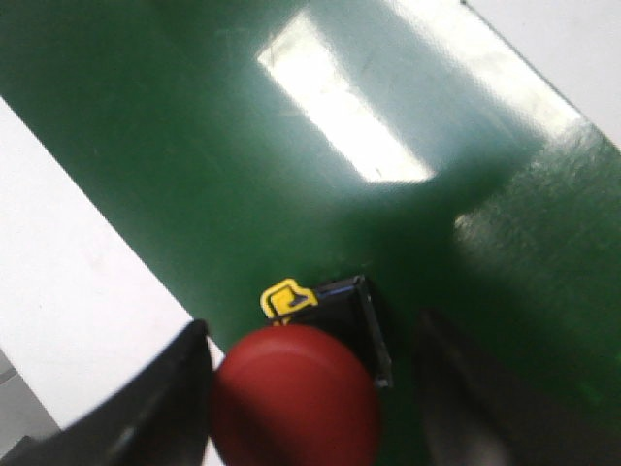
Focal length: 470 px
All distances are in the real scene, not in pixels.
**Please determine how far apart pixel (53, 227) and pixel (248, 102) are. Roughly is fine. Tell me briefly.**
158 mm

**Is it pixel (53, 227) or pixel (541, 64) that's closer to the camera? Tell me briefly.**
Pixel (541, 64) sits closer.

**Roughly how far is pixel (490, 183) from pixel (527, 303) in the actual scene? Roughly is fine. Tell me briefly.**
Close to 39 mm.

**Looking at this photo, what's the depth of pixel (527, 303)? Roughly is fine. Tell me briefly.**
Depth: 148 mm.

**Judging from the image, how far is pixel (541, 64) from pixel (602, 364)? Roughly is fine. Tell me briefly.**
I get 122 mm.

